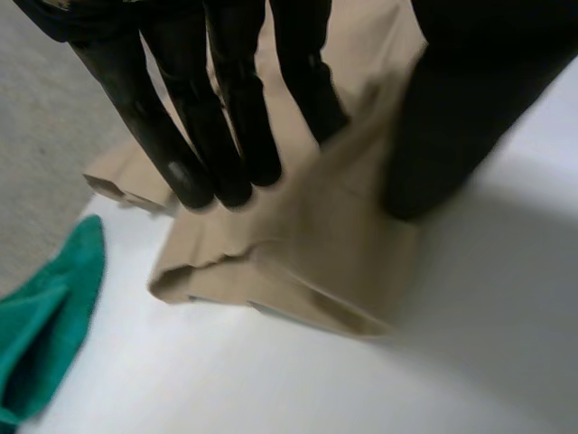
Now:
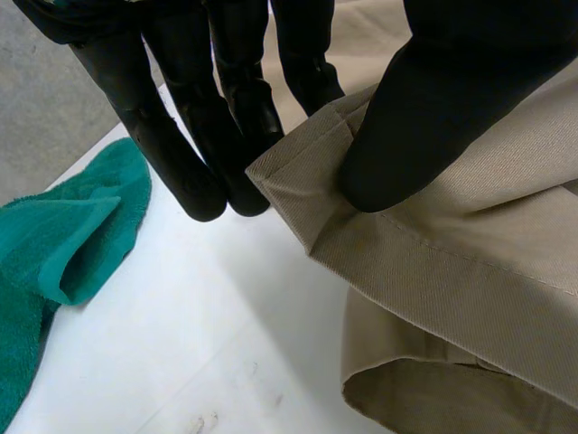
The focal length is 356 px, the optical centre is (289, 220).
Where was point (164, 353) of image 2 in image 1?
out of view
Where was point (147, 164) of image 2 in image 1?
[104, 239]
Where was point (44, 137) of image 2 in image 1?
[20, 233]
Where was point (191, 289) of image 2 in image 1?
[131, 381]
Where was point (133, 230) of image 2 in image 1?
[84, 318]
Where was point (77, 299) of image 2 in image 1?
[27, 413]
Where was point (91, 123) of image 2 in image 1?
[63, 207]
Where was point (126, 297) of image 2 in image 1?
[77, 400]
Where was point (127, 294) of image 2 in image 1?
[78, 395]
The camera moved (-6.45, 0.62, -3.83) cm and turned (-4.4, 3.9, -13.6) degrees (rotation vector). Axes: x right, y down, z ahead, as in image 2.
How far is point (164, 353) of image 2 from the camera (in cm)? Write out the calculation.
In image 1: out of view, so can't triangulate
Estimated depth ~ 23.8 cm
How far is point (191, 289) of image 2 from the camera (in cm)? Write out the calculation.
In image 1: (131, 381)
Lens distortion: small
Without the rotation = (131, 381) rotated by (4.4, -3.9, 13.6) degrees = (75, 310)
Shift in x = 75 - 191 = -116 px
Pixels from centre = 75 - 289 = -214 px
Depth = (focal length * move right - pixels from centre * move ahead) / shift = (356 * (-6.45) - (-214) * (-3.83)) / (-116) = (-2296.2 - 819.62) / (-116) = -3115.82 / (-116) = 26.9 cm
